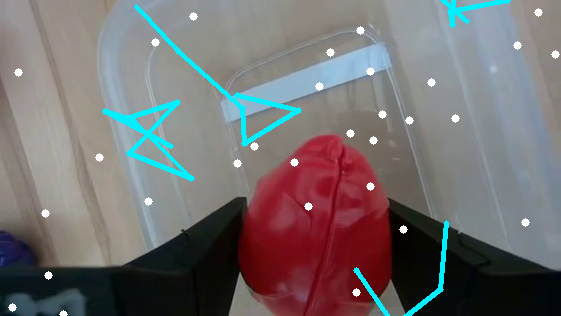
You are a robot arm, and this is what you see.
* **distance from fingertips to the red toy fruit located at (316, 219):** 4.0 cm
